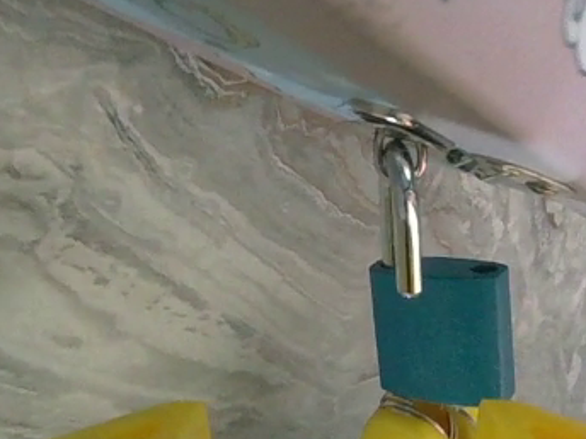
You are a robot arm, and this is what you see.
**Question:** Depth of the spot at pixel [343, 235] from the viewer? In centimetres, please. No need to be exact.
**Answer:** 19 centimetres

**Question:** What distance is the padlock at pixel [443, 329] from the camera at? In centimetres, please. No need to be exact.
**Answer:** 11 centimetres

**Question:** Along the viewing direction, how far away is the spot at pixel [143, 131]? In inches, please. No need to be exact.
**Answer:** 5 inches

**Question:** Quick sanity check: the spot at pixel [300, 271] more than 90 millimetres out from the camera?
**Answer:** yes

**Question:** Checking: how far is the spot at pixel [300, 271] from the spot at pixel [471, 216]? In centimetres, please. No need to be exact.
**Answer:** 9 centimetres

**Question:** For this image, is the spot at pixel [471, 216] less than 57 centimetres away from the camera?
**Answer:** yes

